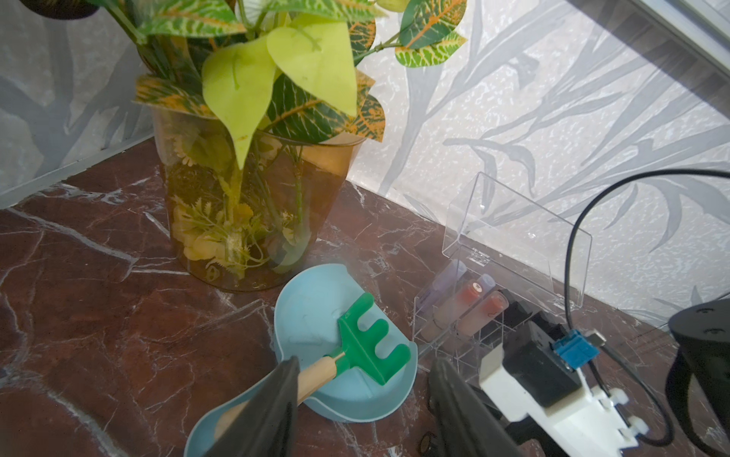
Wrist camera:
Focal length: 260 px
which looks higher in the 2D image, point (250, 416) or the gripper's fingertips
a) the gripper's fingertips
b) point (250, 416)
a) the gripper's fingertips
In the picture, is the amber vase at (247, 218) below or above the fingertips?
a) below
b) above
b) above
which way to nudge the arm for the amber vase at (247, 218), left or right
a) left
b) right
a) left
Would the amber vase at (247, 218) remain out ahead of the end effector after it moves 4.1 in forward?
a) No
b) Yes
b) Yes
